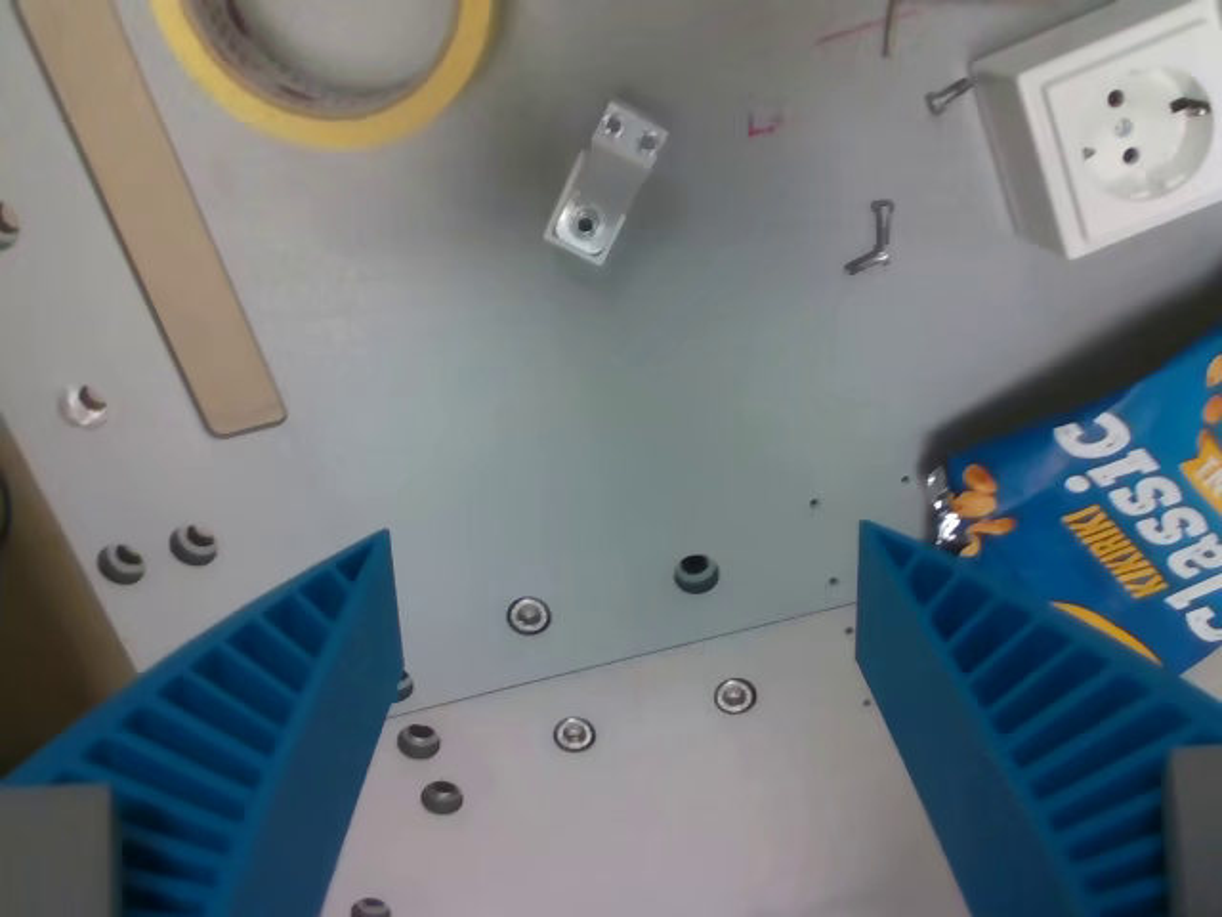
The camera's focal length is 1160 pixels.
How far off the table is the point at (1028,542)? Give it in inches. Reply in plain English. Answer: Its height is 1.6 inches.
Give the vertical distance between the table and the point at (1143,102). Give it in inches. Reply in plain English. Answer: It's 1.1 inches up.
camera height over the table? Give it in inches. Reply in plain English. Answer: It's 16.2 inches up.
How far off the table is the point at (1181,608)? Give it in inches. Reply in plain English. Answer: It's 1.5 inches up.
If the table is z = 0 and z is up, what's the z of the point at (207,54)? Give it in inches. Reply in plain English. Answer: Its height is 1.9 inches.
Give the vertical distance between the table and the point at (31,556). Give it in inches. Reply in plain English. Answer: It's 0.0 inches up.
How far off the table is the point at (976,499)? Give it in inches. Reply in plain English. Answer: Its height is 1.5 inches.
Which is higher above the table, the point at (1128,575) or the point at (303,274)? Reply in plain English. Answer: It's the point at (1128,575).
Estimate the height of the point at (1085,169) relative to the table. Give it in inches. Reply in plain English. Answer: Its height is 1.8 inches.
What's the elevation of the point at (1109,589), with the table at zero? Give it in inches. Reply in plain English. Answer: Its height is 1.5 inches.
